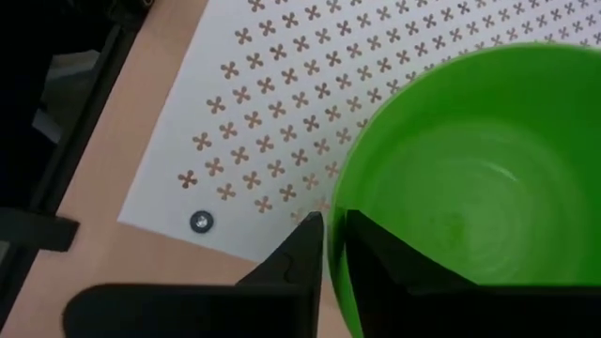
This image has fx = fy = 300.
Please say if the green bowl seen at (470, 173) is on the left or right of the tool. Right
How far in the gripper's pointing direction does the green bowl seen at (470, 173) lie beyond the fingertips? 2.5 centimetres
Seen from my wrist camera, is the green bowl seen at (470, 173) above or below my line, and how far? Up by 0.9 centimetres
